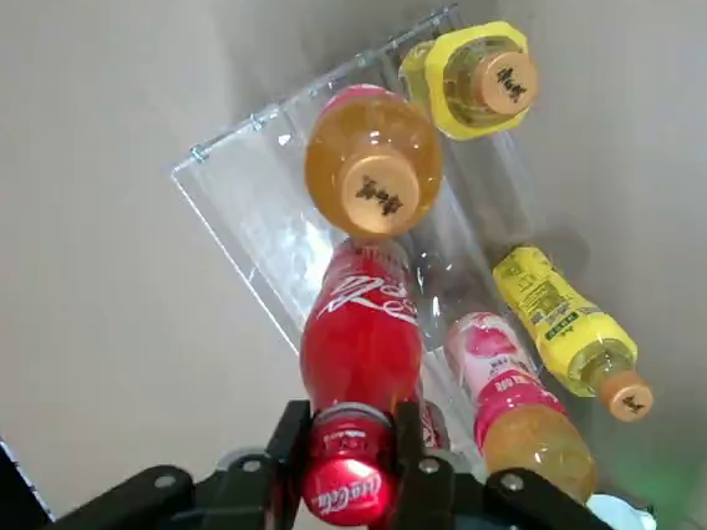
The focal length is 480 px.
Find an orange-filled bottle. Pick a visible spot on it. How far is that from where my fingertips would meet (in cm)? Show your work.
Where the fingertips would meet: pixel (355, 426), depth ≈ 15.6 cm
Orange-filled bottle: pixel (523, 427), depth ≈ 30.7 cm
Ahead = object depth - fingertip depth = 30.7 - 15.6 = 15.1 cm
Right of the fingertips ≈ 9.9 cm
Down from the fingertips ≈ 5.0 cm
Straight-line distance = sqrt(ahead^2 + right^2 + down^2) = sqrt(15.1^2 + 9.9^2 + 5.0^2) = 18.7 cm
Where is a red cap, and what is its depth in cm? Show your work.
Pixel: (349, 483)
Edges: (348, 403), (348, 525)
Size in the image = 525 - 403 = 122 px
True size ≈ 3.4 cm
Distance from the camera = focal length * true size / size in the image = 480 * 3.4 / 122 = 13.4 cm
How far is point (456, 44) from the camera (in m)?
0.268
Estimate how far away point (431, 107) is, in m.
0.289
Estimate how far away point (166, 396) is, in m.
0.551
